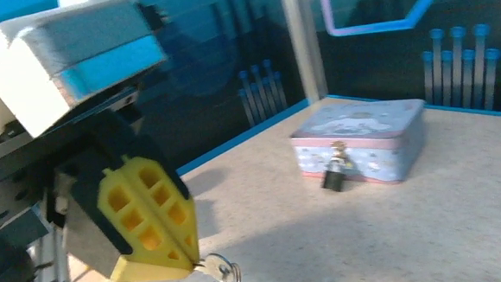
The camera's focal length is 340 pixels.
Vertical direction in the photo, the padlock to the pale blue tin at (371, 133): up.
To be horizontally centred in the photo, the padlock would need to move left.
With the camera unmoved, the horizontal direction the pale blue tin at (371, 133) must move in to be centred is left.
